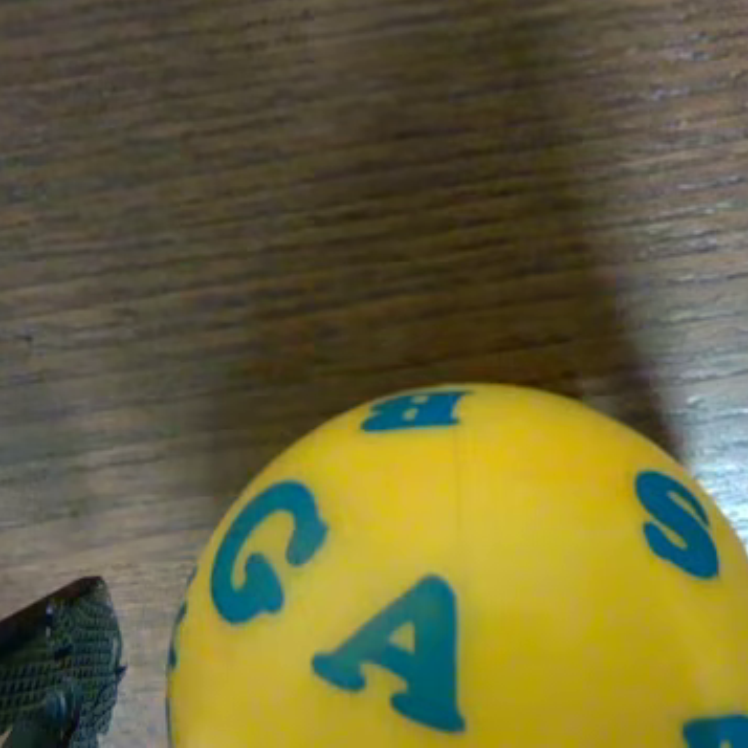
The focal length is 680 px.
What is the depth value of the ball at (474,583)? Use centimetres.
Answer:
approx. 5.7cm
Tell me the horizontal and vertical moves to align the end effector with the ball at (474,583). Use centimetres.
Answer:
0.3cm right, 3.1cm up
